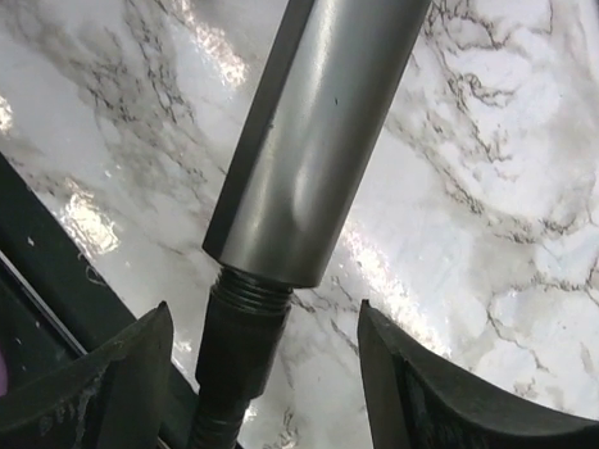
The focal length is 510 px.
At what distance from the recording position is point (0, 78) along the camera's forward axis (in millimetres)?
216

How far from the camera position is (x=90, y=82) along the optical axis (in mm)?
223

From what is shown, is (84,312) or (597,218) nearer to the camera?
(84,312)

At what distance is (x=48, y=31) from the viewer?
218mm

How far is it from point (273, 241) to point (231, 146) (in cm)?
10.9

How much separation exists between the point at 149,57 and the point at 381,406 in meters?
0.184

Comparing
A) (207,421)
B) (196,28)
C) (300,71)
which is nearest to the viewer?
(300,71)

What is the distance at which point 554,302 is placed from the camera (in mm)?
279

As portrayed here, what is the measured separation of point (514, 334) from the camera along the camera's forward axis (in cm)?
27.7

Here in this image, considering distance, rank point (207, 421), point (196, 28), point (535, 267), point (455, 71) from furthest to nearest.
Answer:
point (535, 267), point (455, 71), point (196, 28), point (207, 421)

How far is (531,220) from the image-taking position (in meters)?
0.271

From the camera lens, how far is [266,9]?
23.4 cm

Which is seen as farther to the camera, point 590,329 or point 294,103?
point 590,329

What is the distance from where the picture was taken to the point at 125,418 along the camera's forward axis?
0.100 m

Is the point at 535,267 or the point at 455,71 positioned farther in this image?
the point at 535,267

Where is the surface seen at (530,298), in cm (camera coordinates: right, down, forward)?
(12.6, 4.1, 27.6)

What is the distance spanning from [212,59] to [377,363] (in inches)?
6.64

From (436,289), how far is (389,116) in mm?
92

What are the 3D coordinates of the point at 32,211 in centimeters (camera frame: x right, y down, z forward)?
(-12.2, -0.6, 22.6)

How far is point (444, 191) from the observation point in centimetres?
26.0

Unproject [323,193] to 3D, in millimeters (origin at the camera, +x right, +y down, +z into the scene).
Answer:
(7, -9, 141)

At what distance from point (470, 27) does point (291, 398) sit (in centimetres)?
20.6

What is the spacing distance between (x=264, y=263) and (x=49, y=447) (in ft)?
0.259
